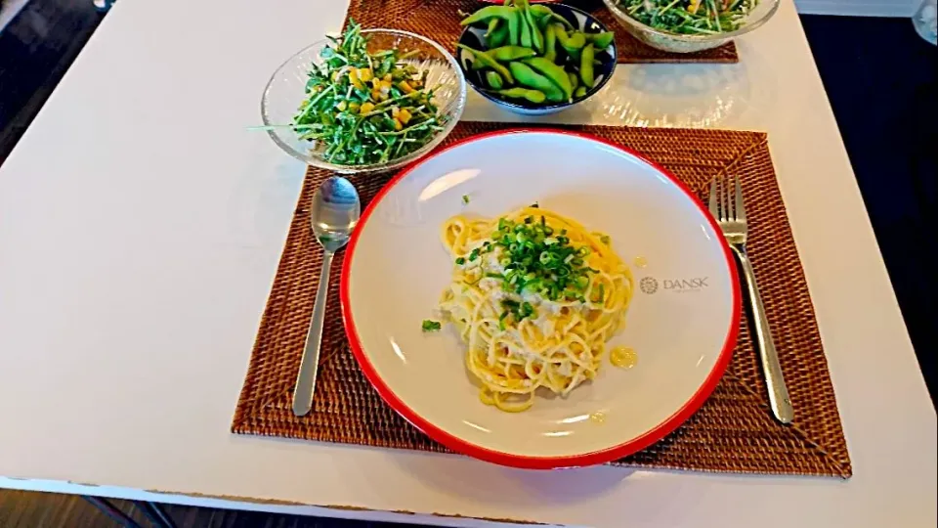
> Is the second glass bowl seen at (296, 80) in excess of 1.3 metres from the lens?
No.
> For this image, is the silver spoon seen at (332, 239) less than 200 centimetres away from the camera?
Yes.
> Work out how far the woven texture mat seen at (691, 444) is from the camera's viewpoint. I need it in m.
The camera is 0.57 metres from the woven texture mat seen at (691, 444).
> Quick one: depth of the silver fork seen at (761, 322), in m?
That's 0.62 metres.
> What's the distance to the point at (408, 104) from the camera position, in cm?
I'd say 71 centimetres.
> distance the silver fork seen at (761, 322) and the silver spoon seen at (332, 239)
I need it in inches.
13 inches or so.
